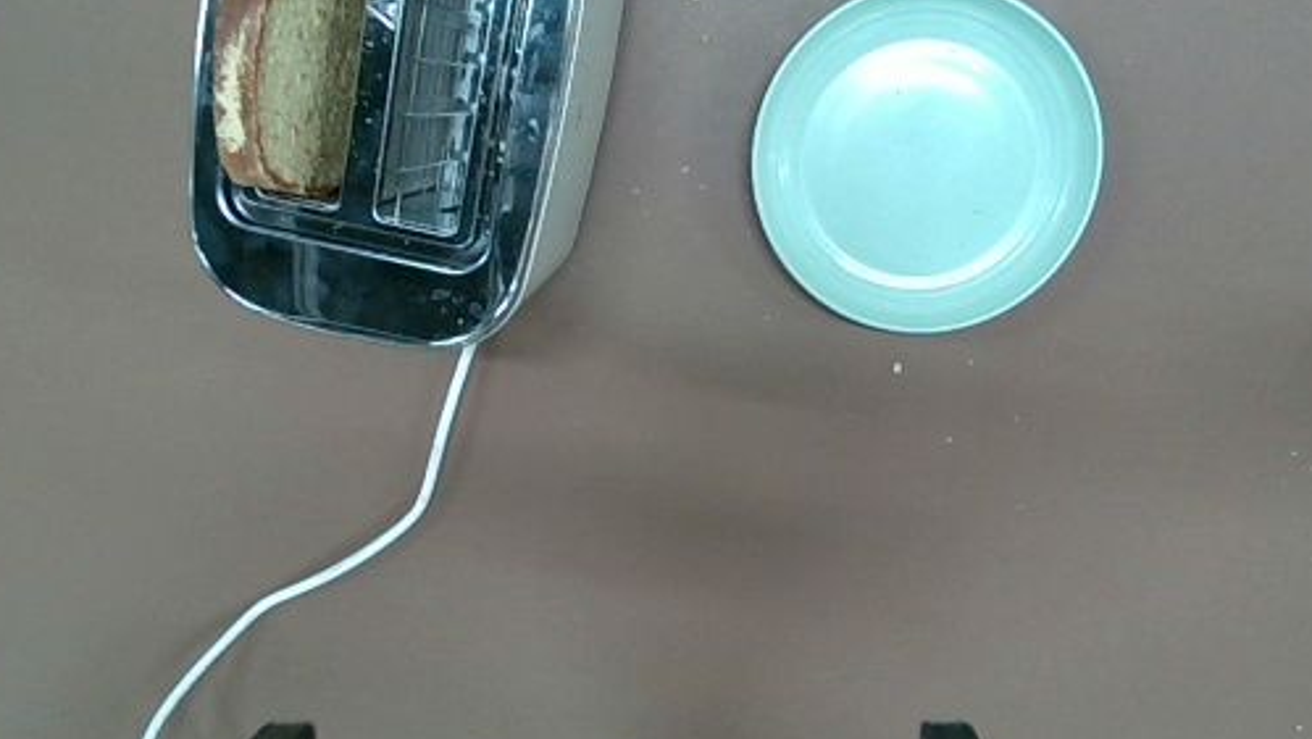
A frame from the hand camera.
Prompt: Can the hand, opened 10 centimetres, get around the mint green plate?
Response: No

